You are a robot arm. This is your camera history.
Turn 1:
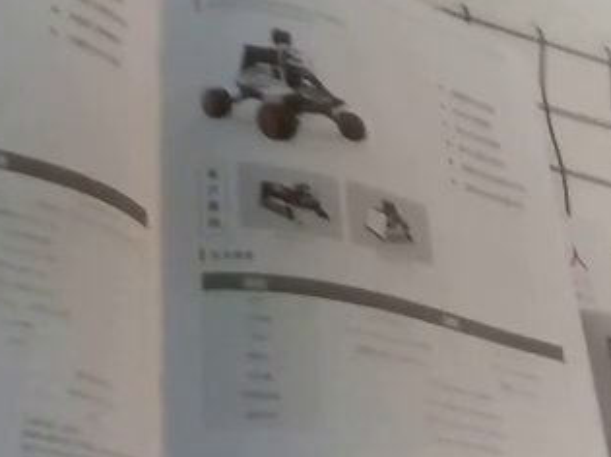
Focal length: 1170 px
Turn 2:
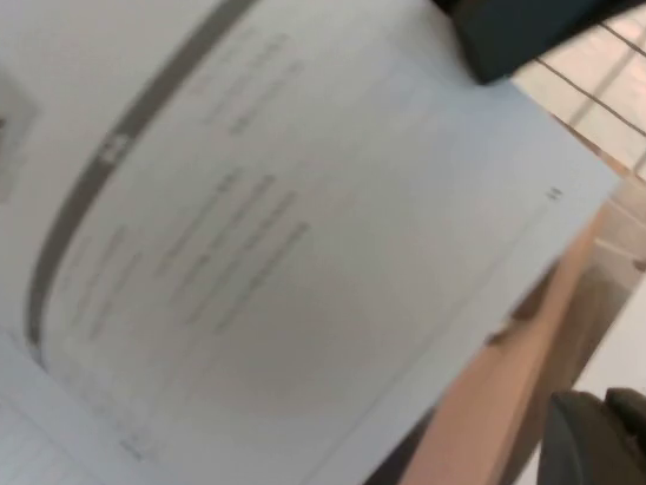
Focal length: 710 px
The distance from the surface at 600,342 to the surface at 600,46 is 182 millimeters.
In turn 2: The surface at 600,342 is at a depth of 329 millimeters.
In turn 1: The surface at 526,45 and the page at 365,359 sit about 274 millimeters from each other.
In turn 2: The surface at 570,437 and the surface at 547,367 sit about 234 millimeters from each other.
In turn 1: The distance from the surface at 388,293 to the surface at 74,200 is 132 millimeters.
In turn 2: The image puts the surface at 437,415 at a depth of 299 millimeters.
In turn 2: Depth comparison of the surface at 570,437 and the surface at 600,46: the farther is the surface at 600,46.
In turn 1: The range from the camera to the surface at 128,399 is 414 millimeters.
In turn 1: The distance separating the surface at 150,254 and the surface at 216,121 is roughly 70 millimeters.
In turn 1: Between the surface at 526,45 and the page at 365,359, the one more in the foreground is the page at 365,359.
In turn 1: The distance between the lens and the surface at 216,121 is 492 millimeters.
